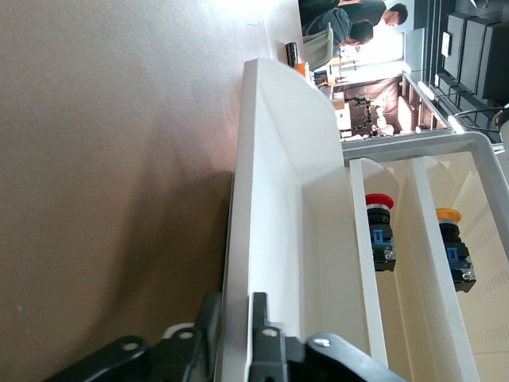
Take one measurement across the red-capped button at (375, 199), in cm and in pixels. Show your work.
Actual size ≈ 3.1 cm
Edge pixels: (365, 198), (394, 203)
Apparent size = √((394 − 365)² + (203 − 198)²) = 29 px
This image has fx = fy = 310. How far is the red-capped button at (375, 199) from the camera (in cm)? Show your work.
Distance = focal length × actual size ÷ apparent size = 310 × 3.1 ÷ 29 = 33.1 cm
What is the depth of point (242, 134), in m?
0.203
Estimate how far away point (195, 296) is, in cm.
28.6
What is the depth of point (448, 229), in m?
0.311
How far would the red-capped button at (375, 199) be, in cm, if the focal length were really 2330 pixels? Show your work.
Distance = focal length × actual size ÷ apparent size = 2330 × 3.1 ÷ 29 = 249.1 cm
